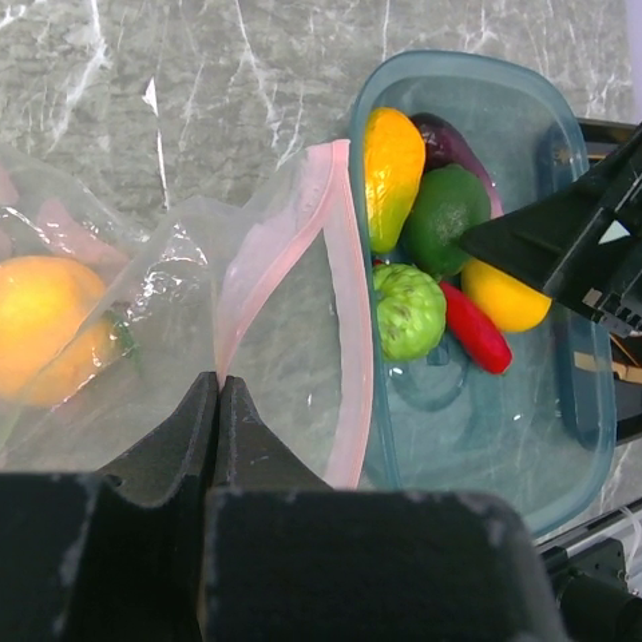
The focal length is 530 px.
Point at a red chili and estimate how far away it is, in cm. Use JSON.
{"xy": [468, 324], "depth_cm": 42.5}
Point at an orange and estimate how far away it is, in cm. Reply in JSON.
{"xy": [23, 308], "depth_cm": 26.0}
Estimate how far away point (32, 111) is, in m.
0.322
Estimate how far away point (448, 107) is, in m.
0.475
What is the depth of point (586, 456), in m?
0.443
